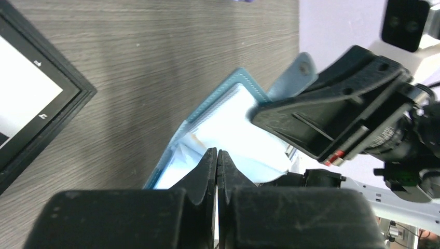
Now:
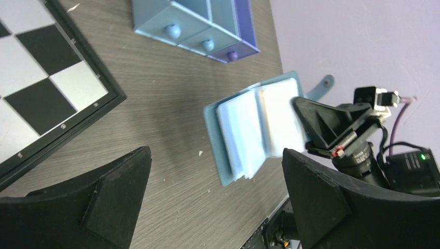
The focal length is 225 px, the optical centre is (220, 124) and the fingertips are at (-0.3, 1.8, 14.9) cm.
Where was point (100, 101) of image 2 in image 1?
[49, 109]
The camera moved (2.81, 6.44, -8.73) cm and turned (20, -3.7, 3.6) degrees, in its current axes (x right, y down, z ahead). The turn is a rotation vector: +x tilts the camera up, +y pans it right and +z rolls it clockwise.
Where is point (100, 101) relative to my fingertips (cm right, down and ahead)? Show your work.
In image 1: (49, 109)
Lens distortion: small
Corrected for the turn = (49, 109) rotated by (-20, 3.7, -3.6) degrees = (66, 199)
Shift in y = 199 − 101 = 98 px
Pixels from centre = 199 − 124 = 75 px
Depth = (focal length × move down − pixels from centre × move ahead) ÷ shift = (225 × 6.44 − 75 × (-8.73)) ÷ 98 = (1449 − (-654.75)) ÷ 98 = 2103.75 ÷ 98 = 21.5 cm
Right of the camera = (x − centre x) × depth ÷ focal length = (100 − 220) × 21.5 ÷ 225 = -11.5 cm
Down from the camera = (y − centre y) × depth ÷ focal length = (101 − 124) × 21.5 ÷ 225 = -2.2 cm
Offset = (right, down, depth) − fingertips = (-11.5, -2.2, 21.5) − (-0.3, 1.8, 14.9) = (-11.2, -4.0, 6.6) cm
Between the fingers? no
